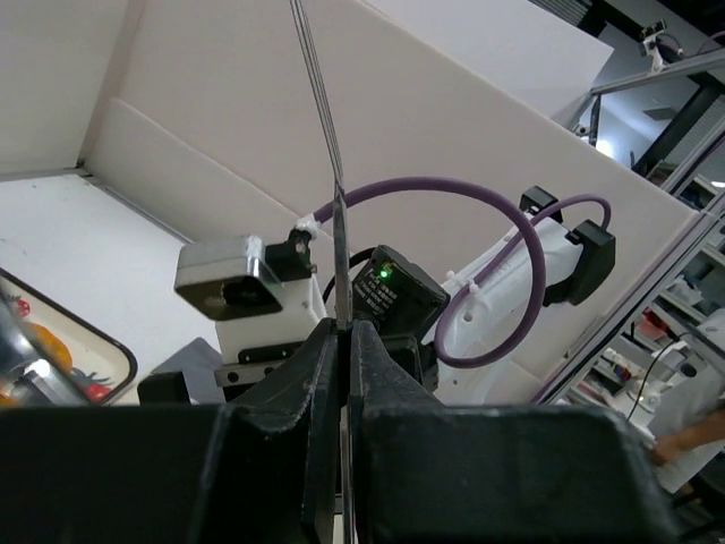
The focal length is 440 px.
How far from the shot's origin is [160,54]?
799 millimetres

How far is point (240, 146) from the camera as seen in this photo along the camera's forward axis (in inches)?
32.71

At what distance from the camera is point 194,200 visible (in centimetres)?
87.3

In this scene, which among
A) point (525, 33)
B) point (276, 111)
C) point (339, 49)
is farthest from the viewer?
point (525, 33)

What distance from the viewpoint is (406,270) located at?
27.9 cm

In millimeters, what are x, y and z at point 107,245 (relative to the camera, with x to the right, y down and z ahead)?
(-409, -52, 695)

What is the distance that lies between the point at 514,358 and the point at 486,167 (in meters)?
0.375

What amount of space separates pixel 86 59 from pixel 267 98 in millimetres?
303

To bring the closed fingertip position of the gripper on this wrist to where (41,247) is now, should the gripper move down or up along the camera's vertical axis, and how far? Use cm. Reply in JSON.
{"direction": "up", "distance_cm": 5.9}

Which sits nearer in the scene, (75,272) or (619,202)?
(75,272)

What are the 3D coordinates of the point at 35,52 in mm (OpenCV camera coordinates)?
(-489, -334, 650)

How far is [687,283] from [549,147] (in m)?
2.278

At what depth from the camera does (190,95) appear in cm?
81.5

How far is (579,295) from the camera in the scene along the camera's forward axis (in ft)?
1.472

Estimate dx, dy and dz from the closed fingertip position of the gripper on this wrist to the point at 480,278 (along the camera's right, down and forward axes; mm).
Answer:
(107, -16, 240)

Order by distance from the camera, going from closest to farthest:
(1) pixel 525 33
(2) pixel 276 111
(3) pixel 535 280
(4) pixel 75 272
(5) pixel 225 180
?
1. (3) pixel 535 280
2. (4) pixel 75 272
3. (2) pixel 276 111
4. (5) pixel 225 180
5. (1) pixel 525 33

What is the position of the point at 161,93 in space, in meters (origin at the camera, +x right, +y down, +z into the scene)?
(-0.382, -0.346, 0.822)

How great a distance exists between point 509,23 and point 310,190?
0.966 metres

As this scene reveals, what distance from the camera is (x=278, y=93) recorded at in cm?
79.2

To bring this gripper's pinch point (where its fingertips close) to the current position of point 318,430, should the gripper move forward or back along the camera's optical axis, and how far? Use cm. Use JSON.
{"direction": "back", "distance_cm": 7.2}

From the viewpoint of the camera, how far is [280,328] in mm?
232

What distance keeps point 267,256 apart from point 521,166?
0.651m

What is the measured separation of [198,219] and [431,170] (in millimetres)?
469

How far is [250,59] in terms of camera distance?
0.779m

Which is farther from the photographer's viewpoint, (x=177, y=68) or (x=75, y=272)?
(x=177, y=68)

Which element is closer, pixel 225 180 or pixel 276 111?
pixel 276 111

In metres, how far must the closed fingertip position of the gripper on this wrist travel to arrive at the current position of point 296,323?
0.087
